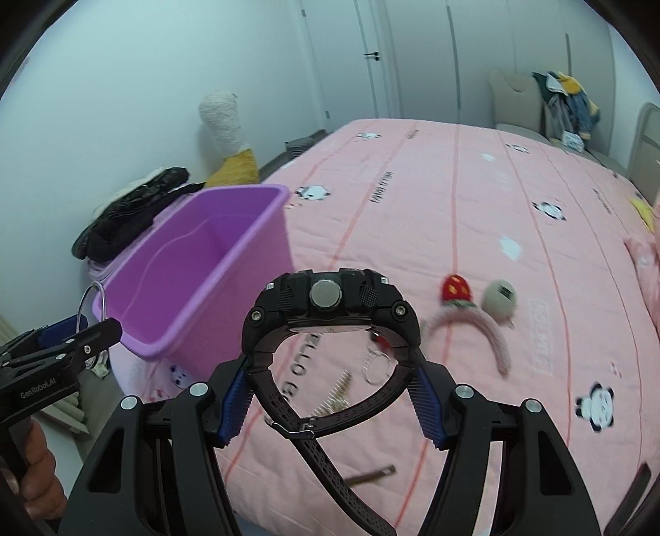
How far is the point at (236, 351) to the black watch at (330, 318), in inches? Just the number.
13.6
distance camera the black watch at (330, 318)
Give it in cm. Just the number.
8.2
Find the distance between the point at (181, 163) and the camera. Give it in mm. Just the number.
1479
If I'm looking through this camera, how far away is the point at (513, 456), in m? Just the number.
0.049
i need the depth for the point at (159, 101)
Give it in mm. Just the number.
1097
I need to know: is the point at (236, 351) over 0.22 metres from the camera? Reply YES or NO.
YES
